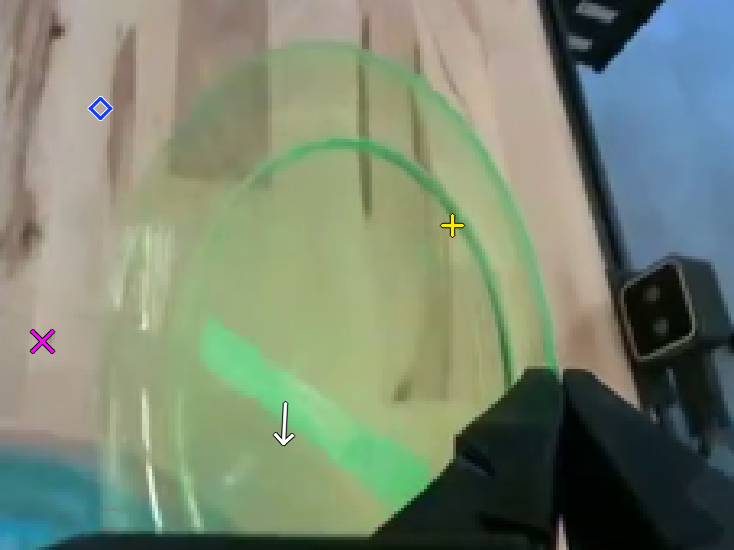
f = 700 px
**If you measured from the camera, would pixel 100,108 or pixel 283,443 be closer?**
pixel 283,443

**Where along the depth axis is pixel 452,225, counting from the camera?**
360 millimeters

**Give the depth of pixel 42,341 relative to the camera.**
272 millimeters

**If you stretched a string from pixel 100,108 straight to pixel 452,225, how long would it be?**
170 millimeters

